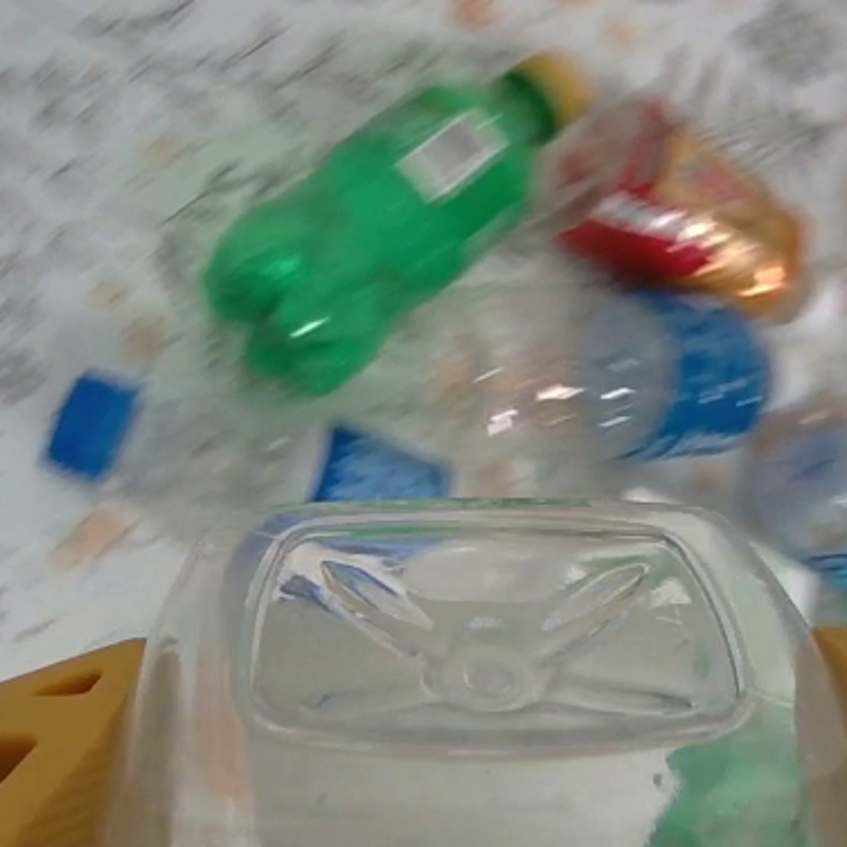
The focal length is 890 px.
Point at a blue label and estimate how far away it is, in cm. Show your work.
Position in the image: (721, 363)
Opposite edges: (698, 454), (701, 297)
Apparent size = √((701 - 698)² + (454 - 297)²) = 157 px
Actual size ≈ 5.9 cm
Depth = focal length · actual size / apparent size = 890 · 5.9 / 157 = 33.4 cm
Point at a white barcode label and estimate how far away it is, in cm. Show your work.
Position in the image: (467, 143)
Opposite edges: (437, 134), (471, 178)
Apparent size = √((471 - 437)² + (178 - 134)²) = 56 px
Actual size ≈ 1.8 cm
Depth = focal length · actual size / apparent size = 890 · 1.8 / 56 = 28.6 cm
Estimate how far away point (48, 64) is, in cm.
29.5
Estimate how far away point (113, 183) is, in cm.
29.8
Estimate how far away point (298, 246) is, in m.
0.26
